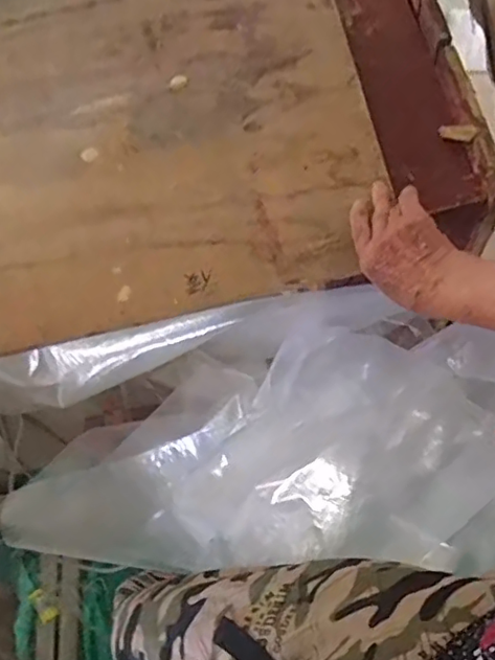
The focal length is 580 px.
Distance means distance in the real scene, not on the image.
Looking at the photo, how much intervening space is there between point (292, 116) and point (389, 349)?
0.296 meters

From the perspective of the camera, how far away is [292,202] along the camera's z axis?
2.099 ft

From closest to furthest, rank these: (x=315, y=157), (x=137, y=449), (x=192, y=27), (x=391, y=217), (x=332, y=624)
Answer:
(x=332, y=624) < (x=391, y=217) < (x=315, y=157) < (x=192, y=27) < (x=137, y=449)

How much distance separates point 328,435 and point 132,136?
423 millimetres

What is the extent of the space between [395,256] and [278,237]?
0.128 m

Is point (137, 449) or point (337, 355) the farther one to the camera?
point (137, 449)

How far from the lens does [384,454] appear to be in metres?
0.754

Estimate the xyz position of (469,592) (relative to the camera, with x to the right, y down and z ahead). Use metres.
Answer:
(0.167, 0.197, 0.408)

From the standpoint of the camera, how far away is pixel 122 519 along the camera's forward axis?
84.2 centimetres

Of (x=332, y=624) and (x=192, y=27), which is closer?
(x=332, y=624)

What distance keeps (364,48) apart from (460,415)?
0.450 meters

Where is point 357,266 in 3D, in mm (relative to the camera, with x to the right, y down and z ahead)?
(111, -59, 609)

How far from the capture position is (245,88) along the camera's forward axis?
2.342 feet

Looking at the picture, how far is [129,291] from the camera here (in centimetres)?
62.1

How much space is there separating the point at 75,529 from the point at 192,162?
52.7cm

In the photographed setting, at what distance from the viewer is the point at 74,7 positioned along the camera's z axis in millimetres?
797

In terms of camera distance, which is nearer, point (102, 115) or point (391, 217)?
point (391, 217)

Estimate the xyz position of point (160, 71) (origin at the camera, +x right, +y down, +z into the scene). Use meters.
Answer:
(-0.099, -0.285, 0.737)

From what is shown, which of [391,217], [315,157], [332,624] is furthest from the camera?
[315,157]

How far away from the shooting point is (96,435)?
0.996 metres

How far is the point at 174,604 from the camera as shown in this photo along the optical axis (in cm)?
52.8

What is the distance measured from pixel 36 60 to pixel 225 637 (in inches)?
27.10

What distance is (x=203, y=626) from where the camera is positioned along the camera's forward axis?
50.2 cm
